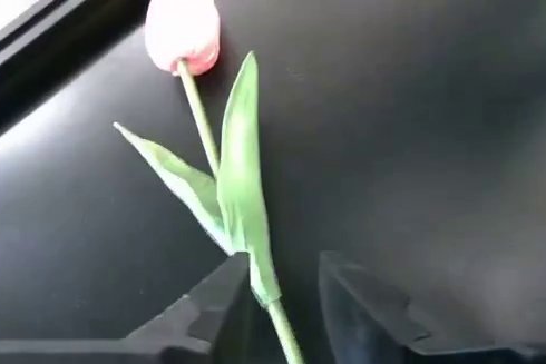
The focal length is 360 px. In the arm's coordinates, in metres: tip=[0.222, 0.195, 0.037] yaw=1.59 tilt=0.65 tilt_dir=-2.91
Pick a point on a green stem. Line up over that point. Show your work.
Green stem: at (187, 79)
Spot straight below the gripper: (295, 279)
Gap right in the picture ≈ -0.046 m
Gap up in the picture ≈ 0.091 m
Picture right, in the arm's axes = (cos(yaw), sin(yaw)) = (cos(1.59), sin(1.59)) = (-0.019, 1.000)
Picture up, in the arm's axes = (-sin(yaw), cos(yaw)) = (-1.000, -0.019)
Move = gap right · picture right + gap up · picture up = -0.046 · (-0.019, 1.000) + 0.091 · (-1.000, -0.019) = (-0.090, -0.048) m
New position = tip + move = (0.222, 0.195) + (-0.090, -0.048) = (0.132, 0.147) m
Distance to move = √((-0.090)² + (-0.048)²) = 0.102 m
Already lined up (within 0.02 m)? 0.102 ≥ 0.02, so no
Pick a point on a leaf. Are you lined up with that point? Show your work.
Leaf: at (192, 185)
Spot straight below the gripper: (295, 279)
Gap right in the picture ≈ -0.042 m
Gap up in the picture ≈ 0.040 m
Picture right, in the arm's axes = (cos(yaw), sin(yaw)) = (cos(1.59), sin(1.59)) = (-0.019, 1.000)
Picture up, in the arm's axes = (-sin(yaw), cos(yaw)) = (-1.000, -0.019)
Move = gap right · picture right + gap up · picture up = -0.042 · (-0.019, 1.000) + 0.040 · (-1.000, -0.019) = (-0.039, -0.043) m
New position = tip + move = (0.222, 0.195) + (-0.039, -0.043) = (0.183, 0.152) m
Distance to move = √((-0.039)² + (-0.043)²) = 0.058 m
Lined up (within 0.02 m)? 0.058 ≥ 0.02, so no
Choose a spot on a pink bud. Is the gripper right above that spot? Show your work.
Pink bud: at (182, 29)
Spot straight below the gripper: (295, 279)
Gap right in the picture ≈ -0.045 m
Gap up in the picture ≈ 0.108 m
Picture right, in the arm's axes = (cos(yaw), sin(yaw)) = (cos(1.59), sin(1.59)) = (-0.019, 1.000)
Picture up, in the arm's axes = (-sin(yaw), cos(yaw)) = (-1.000, -0.019)
Move = gap right · picture right + gap up · picture up = -0.045 · (-0.019, 1.000) + 0.108 · (-1.000, -0.019) = (-0.107, -0.047) m
New position = tip + move = (0.222, 0.195) + (-0.107, -0.047) = (0.115, 0.148) m
Distance to move = √((-0.107)² + (-0.047)²) = 0.117 m
Lined up (within 0.02 m)? 0.117 ≥ 0.02, so no
